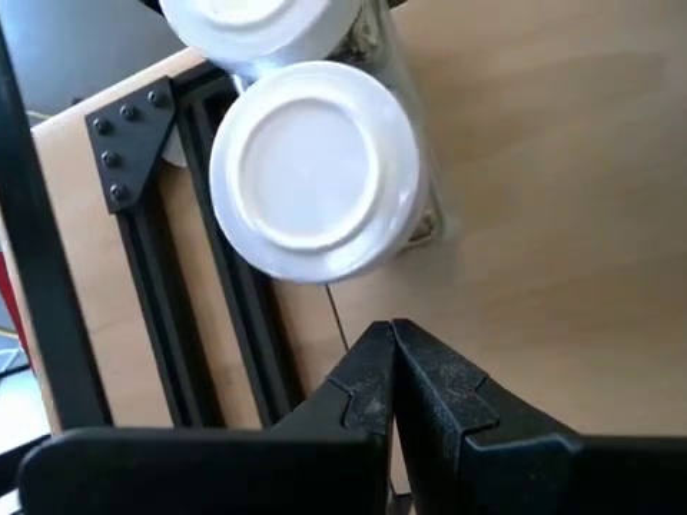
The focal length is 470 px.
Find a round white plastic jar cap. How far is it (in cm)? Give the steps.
Pixel: (318, 179)
Opposite edges: (281, 70), (349, 275)
Span in the image = √((349 − 281)² + (275 − 70)²) = 216 px
True span ≈ 4.3 cm
Distance = focal length × true span ÷ span in the image = 470 × 4.3 ÷ 216 = 9.4 cm
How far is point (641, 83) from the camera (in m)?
0.16
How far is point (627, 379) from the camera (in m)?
0.17
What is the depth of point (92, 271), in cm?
29.4
